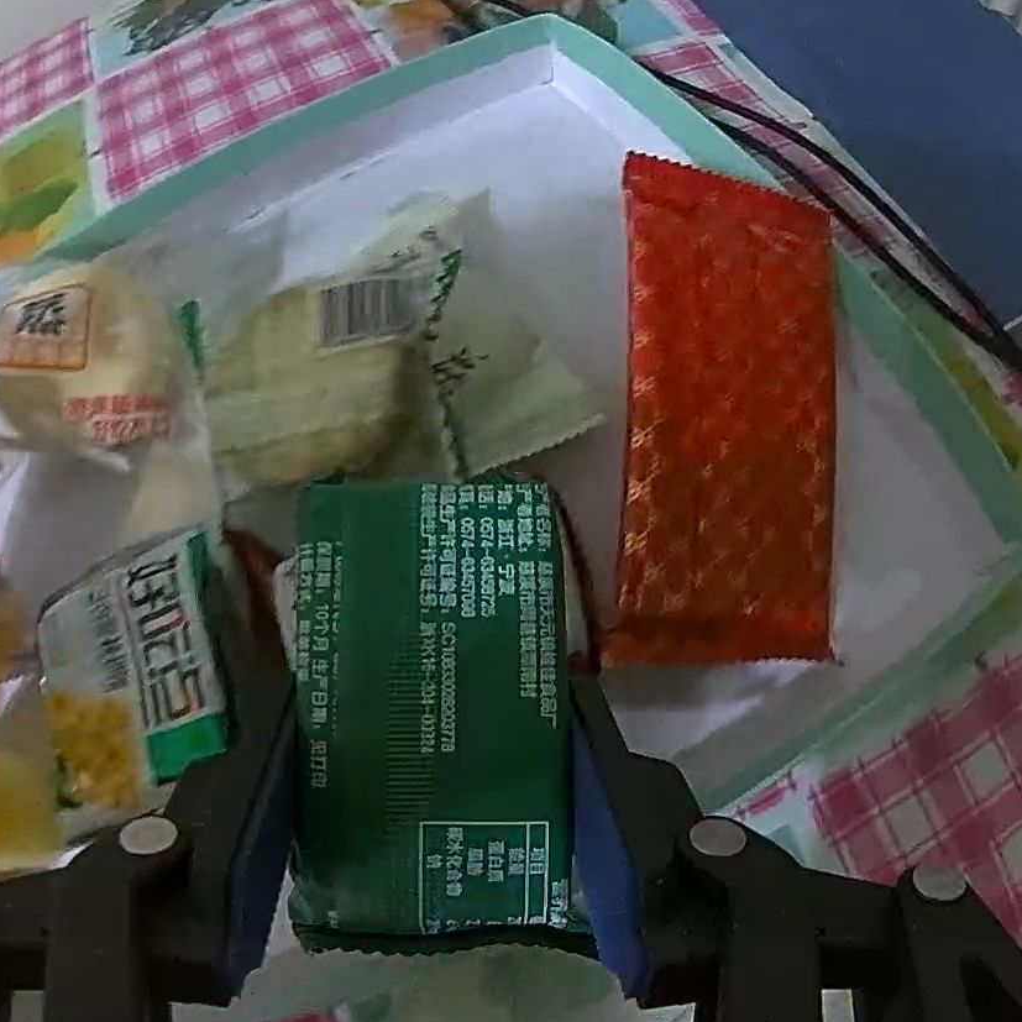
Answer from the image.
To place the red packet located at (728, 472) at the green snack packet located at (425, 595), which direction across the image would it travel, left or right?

Left

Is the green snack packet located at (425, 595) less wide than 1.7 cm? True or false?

False

